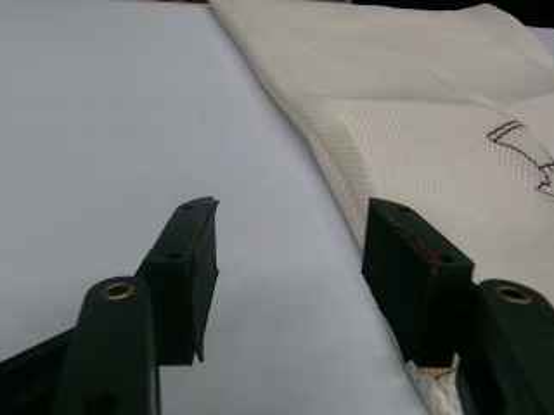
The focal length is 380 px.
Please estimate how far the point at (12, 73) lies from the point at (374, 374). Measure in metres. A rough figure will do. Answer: 0.29 m.
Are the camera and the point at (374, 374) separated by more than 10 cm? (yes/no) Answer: Yes.
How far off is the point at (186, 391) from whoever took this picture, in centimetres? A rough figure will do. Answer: 14 cm.
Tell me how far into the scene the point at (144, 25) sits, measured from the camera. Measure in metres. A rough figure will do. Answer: 0.32 m.
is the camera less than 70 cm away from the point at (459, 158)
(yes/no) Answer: Yes.
